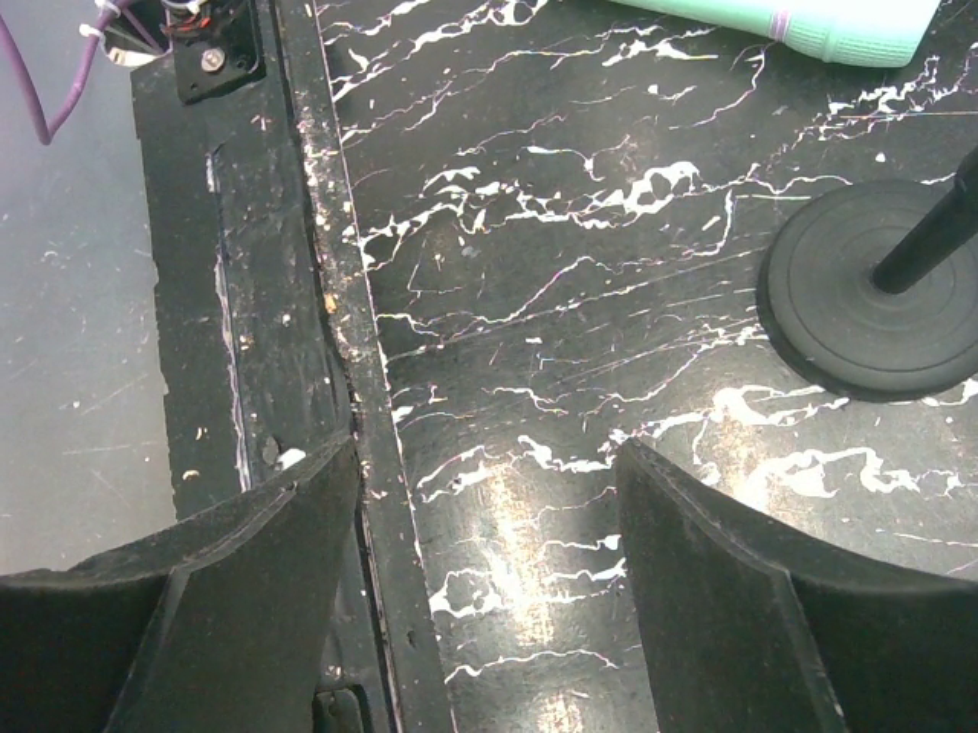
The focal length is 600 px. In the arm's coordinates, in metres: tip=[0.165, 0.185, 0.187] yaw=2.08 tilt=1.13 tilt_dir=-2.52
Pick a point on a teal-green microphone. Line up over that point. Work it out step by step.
Teal-green microphone: pixel (844, 31)
Where the gripper would land: (568, 489)
Offset right in the image ~ 0.149 m
Offset up in the image ~ 0.217 m
Image right, in the arm's axes = (cos(yaw), sin(yaw)) = (cos(2.08), sin(2.08)) = (-0.487, 0.873)
Image up, in the arm's axes = (-sin(yaw), cos(yaw)) = (-0.873, -0.487)
Move = offset right * image right + offset up * image up = 0.149 * (-0.487, 0.873) + 0.217 * (-0.873, -0.487) = (-0.262, 0.024) m
Target = tip + move = (0.165, 0.185) + (-0.262, 0.024) = (-0.097, 0.209) m
Distance to move = sqrt((-0.262)**2 + 0.024**2) = 0.263 m
Lined up to begin with (within 0.02 m)? 0.263 >= 0.02, so no
